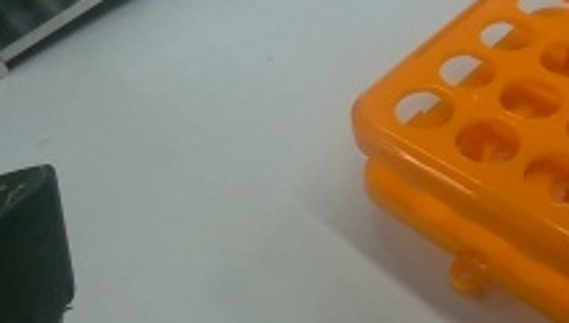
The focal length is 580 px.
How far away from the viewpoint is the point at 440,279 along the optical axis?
0.622 ft

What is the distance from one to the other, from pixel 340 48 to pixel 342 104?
0.129 ft

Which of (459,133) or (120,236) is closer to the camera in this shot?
(459,133)

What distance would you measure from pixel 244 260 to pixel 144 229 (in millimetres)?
45

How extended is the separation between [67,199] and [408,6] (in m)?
0.187

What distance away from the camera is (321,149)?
238 mm

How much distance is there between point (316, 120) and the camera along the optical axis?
25.1cm

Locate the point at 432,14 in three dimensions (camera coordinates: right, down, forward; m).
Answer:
(0.074, -0.073, 0.285)

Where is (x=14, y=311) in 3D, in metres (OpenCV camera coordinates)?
(-0.034, 0.019, 0.074)

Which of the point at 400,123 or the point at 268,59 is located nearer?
the point at 400,123

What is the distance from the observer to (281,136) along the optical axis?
9.75 inches

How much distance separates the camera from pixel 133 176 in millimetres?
247

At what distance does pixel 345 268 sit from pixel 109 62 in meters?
0.178

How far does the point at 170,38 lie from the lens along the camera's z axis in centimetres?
31.0

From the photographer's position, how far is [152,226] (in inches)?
8.93

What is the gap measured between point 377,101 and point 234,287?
81 millimetres

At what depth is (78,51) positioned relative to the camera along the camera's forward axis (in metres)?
0.316

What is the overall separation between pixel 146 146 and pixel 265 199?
0.217 feet

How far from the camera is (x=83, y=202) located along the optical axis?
242 millimetres

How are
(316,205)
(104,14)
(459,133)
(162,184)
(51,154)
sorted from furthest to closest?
(104,14)
(51,154)
(162,184)
(316,205)
(459,133)

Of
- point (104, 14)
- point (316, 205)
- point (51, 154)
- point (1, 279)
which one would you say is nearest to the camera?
point (1, 279)

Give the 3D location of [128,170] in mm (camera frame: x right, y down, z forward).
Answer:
(-66, 4, 250)

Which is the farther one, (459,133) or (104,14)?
(104,14)
